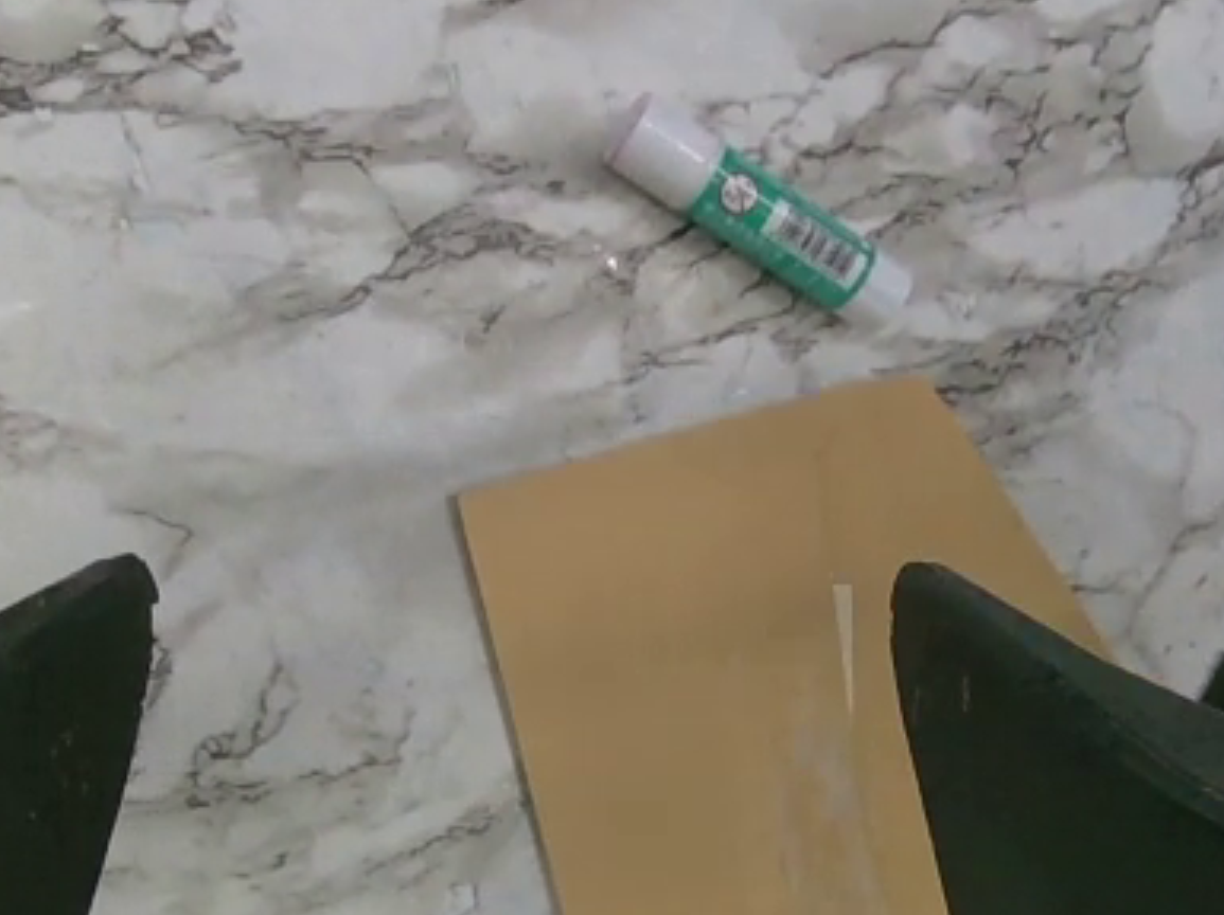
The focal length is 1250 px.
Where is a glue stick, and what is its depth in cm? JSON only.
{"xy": [761, 214], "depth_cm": 29.7}
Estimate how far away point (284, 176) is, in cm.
27.8
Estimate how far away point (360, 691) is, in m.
0.282
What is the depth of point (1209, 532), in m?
0.367
